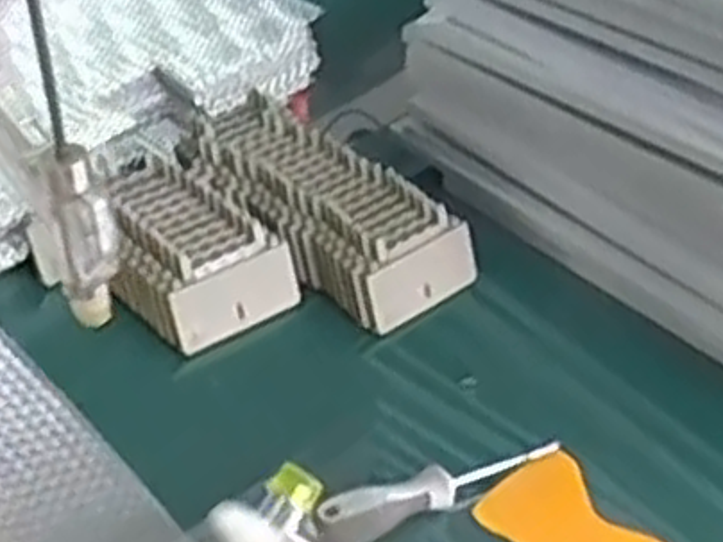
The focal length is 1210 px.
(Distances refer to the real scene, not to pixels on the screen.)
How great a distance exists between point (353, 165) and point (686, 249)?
0.684 feet

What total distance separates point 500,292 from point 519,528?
22.3 cm

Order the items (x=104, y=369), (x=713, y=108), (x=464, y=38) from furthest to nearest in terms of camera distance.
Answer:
1. (x=104, y=369)
2. (x=464, y=38)
3. (x=713, y=108)

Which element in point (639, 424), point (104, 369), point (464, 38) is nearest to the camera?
point (464, 38)

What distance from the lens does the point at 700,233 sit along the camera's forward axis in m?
0.685

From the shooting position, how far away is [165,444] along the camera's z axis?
106.5 centimetres

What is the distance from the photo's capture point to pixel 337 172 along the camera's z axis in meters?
0.765

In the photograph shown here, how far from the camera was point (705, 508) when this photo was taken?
0.777 metres

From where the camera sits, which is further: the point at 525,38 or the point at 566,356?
the point at 566,356

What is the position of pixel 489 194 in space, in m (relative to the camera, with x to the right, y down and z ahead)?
(0.083, -0.050, 0.799)

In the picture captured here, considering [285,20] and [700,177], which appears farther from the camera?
[285,20]

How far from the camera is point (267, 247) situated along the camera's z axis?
721mm

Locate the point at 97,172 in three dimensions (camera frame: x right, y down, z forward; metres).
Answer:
(-0.161, -0.060, 0.734)

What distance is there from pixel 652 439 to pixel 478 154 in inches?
8.41

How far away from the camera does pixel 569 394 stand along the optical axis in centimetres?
82.2

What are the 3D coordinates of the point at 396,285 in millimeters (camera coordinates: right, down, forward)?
(21, 9, 737)

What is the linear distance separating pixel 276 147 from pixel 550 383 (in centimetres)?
24.6

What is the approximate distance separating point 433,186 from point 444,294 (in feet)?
0.359

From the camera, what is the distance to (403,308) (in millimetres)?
737

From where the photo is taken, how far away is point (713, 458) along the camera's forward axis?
758 millimetres

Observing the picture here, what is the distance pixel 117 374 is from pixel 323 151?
1.171 ft

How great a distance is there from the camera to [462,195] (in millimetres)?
824

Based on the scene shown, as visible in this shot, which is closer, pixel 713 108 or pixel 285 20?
pixel 713 108
